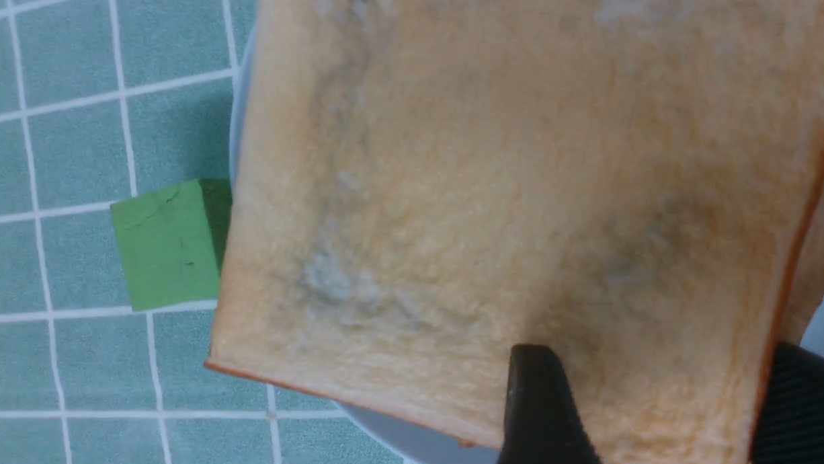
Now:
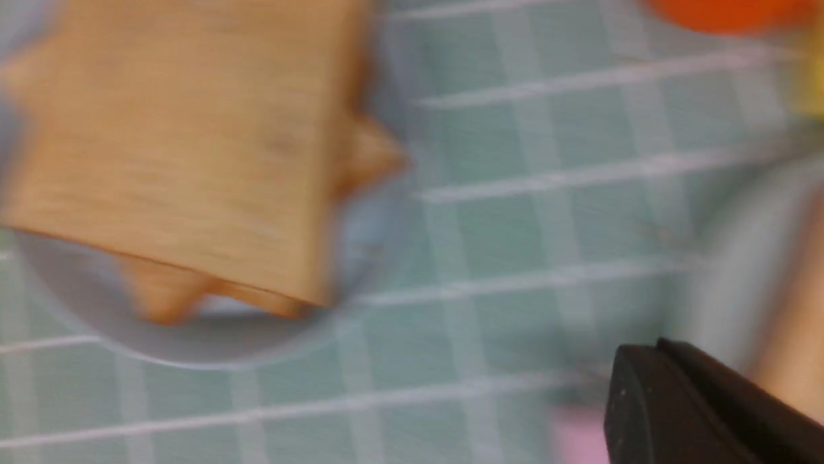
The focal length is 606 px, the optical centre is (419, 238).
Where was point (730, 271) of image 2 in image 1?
out of view
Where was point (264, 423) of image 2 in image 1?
out of view
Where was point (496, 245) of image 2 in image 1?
out of view
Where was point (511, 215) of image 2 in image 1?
out of view
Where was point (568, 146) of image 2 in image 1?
out of view
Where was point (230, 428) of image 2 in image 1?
out of view
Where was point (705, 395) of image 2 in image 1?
on the gripper
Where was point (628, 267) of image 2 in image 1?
out of view
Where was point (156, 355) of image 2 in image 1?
[403, 452]
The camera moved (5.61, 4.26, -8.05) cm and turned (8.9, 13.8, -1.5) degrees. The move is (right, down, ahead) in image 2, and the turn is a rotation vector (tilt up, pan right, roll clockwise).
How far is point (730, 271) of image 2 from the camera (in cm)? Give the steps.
In image 1: out of view, so can't triangulate
Depth by eye ≈ 24.9 cm
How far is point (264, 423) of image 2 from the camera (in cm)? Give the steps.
In image 1: out of view, so can't triangulate
Depth by eye ≈ 25.7 cm
